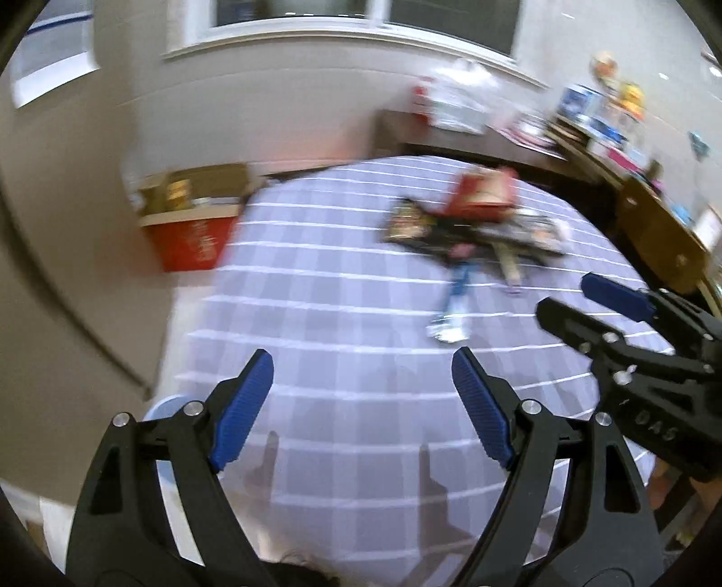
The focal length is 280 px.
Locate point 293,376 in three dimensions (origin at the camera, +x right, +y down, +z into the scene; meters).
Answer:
(-0.044, 0.061, 0.162)

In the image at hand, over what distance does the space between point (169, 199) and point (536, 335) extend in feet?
3.76

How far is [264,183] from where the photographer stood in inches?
41.22

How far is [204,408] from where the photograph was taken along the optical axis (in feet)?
0.23

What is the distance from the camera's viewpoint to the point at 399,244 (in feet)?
0.85

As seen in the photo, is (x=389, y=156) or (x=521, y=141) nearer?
(x=389, y=156)

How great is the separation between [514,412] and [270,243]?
0.23m

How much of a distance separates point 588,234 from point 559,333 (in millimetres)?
379

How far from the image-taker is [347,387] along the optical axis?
16.2 centimetres

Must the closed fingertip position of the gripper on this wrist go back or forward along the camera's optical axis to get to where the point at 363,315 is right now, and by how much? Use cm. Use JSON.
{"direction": "forward", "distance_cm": 6.9}

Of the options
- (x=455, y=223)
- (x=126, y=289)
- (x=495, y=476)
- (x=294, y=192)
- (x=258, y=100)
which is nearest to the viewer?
(x=495, y=476)

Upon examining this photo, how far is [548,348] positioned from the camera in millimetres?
193

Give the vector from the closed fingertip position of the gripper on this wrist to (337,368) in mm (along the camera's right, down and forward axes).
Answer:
(-16, 22, 39)

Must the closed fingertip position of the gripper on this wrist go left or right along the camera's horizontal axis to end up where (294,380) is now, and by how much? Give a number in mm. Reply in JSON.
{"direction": "left", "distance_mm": 42}

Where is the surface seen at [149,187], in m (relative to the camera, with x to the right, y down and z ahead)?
(-0.819, -0.350, 0.782)

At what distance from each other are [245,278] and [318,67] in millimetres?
946

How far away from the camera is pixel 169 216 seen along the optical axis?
0.85 metres

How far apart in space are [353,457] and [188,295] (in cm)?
114.0

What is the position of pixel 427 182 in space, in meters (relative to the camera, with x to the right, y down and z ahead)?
(0.088, -0.133, 0.361)

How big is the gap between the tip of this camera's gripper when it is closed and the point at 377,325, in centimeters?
6.5

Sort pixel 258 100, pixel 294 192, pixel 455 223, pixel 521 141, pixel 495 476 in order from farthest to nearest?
pixel 521 141 → pixel 258 100 → pixel 294 192 → pixel 455 223 → pixel 495 476

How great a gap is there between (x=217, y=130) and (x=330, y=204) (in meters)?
0.94

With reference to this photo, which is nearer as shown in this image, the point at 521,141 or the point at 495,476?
the point at 495,476

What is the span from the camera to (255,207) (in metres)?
0.28

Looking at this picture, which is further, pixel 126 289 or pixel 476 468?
pixel 126 289

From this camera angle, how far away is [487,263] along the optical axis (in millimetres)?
256

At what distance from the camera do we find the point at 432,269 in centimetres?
24.2
